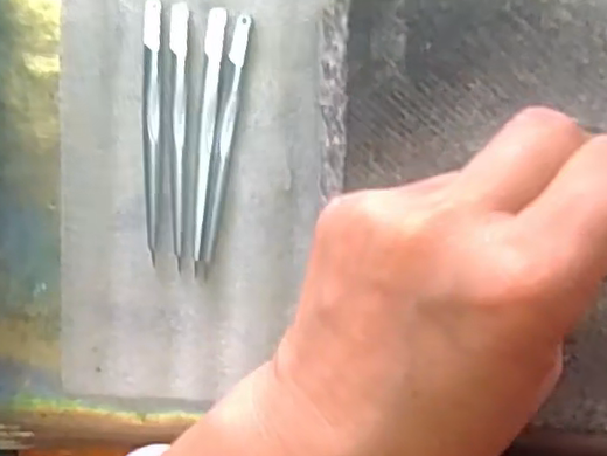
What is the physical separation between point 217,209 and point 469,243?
0.162 meters

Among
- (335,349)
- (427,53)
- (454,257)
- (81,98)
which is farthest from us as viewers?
(81,98)

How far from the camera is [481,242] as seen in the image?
0.556ft

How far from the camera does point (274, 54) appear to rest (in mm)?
310

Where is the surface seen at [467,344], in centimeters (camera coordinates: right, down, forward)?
(3.6, 2.6, 17.1)

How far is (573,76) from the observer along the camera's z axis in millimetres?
258

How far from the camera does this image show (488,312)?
16.8cm

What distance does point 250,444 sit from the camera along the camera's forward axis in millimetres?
206

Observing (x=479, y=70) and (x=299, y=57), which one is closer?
(x=479, y=70)

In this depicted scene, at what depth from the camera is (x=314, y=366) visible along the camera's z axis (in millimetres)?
196

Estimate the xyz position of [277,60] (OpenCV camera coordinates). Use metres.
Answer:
(-0.011, -0.069, 0.310)

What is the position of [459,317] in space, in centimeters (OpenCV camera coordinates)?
(3.4, 2.0, 17.0)

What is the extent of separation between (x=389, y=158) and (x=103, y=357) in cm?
15.3

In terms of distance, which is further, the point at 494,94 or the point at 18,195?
the point at 18,195

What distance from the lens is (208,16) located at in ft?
1.008

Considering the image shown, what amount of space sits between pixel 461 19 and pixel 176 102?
0.119 metres

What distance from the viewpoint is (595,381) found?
268mm

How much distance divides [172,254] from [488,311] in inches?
6.91

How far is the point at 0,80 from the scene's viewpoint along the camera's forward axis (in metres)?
0.311

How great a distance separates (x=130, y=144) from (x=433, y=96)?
0.421 ft

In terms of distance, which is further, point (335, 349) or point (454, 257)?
point (335, 349)

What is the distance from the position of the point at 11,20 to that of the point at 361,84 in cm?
15.8

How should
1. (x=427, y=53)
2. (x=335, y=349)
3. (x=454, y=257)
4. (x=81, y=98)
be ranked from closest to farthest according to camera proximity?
(x=454, y=257) < (x=335, y=349) < (x=427, y=53) < (x=81, y=98)
